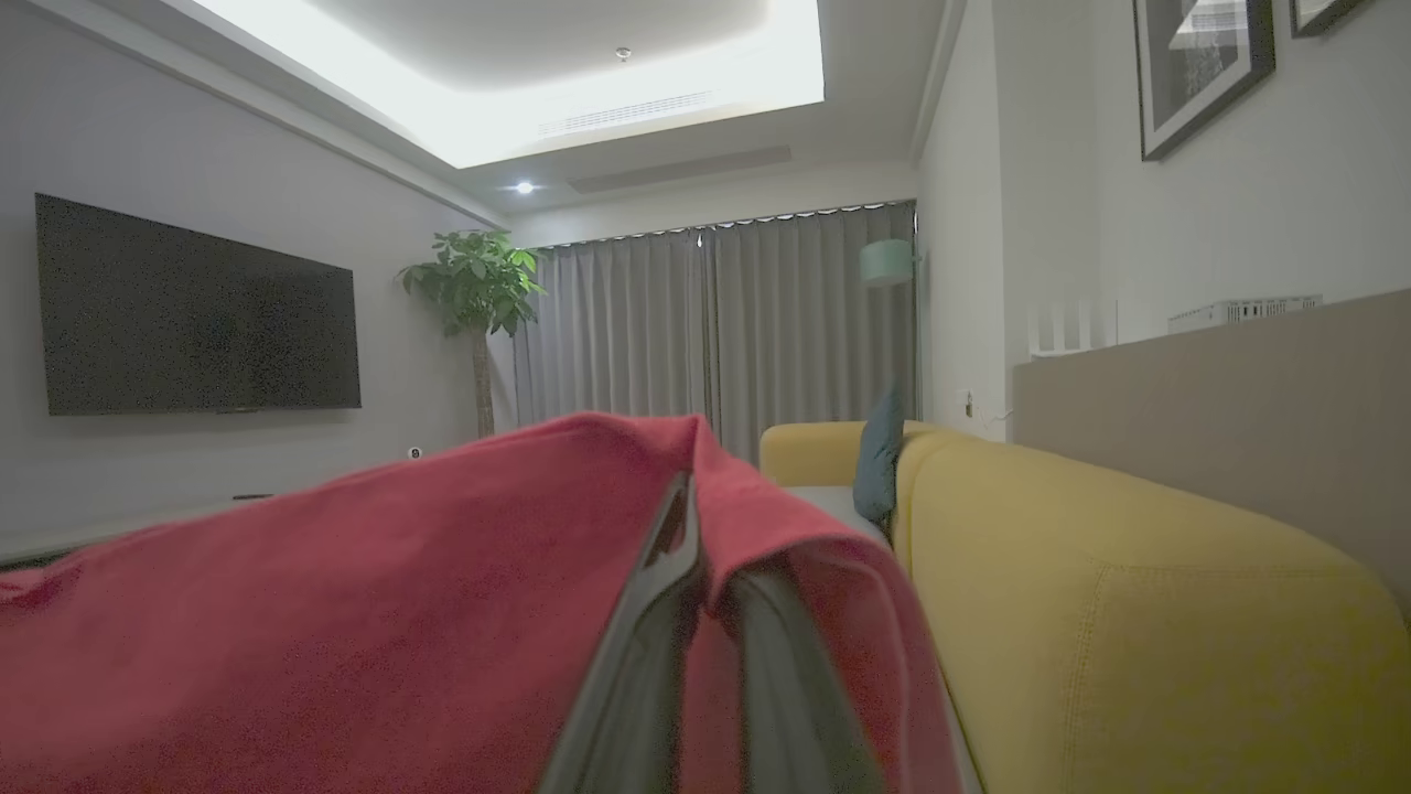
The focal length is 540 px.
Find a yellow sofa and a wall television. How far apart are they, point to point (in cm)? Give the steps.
Yellow sofa: pixel (1101, 596), depth ≈ 49.4 cm
Wall television: pixel (197, 309), depth ≈ 209.1 cm
Gap across the image ≈ 248.1 cm
Depth gap = 209.1 - 49.4 = 159.7 cm
Straight-line distance = √(gap across the image² + depth gap²) = √(248.1² + 159.7²) = 295.1 cm
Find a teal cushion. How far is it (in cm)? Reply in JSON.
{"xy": [878, 458], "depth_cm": 183.5}
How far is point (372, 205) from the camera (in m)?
3.028
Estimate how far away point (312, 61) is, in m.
2.485
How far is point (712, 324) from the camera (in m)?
3.900
